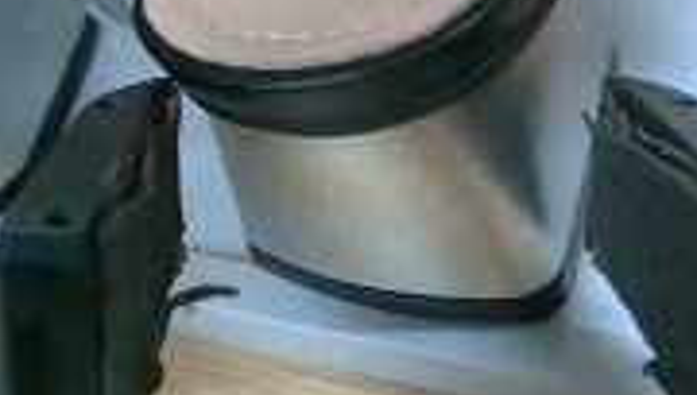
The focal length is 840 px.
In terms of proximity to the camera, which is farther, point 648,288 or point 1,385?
point 648,288

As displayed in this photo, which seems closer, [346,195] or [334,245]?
[346,195]

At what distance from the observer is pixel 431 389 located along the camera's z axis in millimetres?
129

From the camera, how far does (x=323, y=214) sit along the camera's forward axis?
0.104 metres

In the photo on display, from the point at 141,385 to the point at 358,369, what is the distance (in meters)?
0.055

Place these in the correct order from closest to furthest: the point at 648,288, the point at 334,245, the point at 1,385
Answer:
the point at 1,385 → the point at 648,288 → the point at 334,245

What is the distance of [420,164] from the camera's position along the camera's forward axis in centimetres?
8.8

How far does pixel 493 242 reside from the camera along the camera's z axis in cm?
11.0

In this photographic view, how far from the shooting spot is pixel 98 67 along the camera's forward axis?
0.169 meters

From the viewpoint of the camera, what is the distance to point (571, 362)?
118 millimetres

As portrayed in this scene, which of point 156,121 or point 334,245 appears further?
point 334,245

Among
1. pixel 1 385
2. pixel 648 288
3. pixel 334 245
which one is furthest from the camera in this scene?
pixel 334 245

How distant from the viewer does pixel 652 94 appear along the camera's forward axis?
9.1 centimetres

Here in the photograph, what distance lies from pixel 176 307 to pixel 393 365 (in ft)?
0.123

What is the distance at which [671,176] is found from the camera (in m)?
0.082

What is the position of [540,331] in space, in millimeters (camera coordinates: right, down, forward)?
(26, 18, 121)

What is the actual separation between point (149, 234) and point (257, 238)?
44 mm

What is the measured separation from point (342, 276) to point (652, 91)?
0.052m

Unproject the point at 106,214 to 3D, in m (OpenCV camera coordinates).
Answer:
(-0.022, 0.001, 0.076)

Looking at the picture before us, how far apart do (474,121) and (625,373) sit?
0.158 ft

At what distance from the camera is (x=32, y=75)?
6.02 inches

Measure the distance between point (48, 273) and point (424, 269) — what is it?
5.9 cm

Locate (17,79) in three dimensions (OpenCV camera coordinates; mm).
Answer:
(-61, -22, 151)
